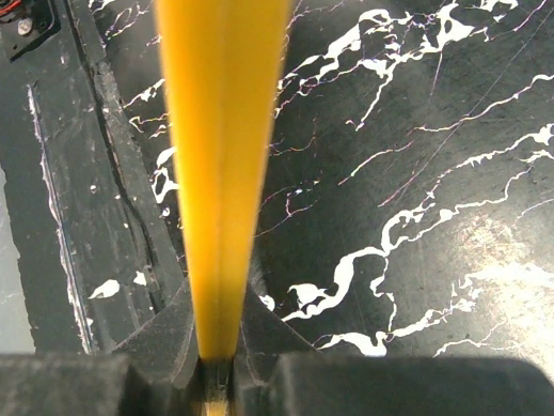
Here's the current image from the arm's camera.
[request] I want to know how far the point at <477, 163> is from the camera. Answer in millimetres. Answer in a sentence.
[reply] From the viewpoint of this photo, the point at <477, 163> is 292 millimeters away.
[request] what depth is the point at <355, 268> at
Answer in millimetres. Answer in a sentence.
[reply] In this image, the depth of the point at <355, 268> is roughly 300 millimeters.
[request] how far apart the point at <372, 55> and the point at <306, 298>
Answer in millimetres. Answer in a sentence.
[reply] A straight line from the point at <372, 55> to the point at <306, 298> would be 173 millimeters long.
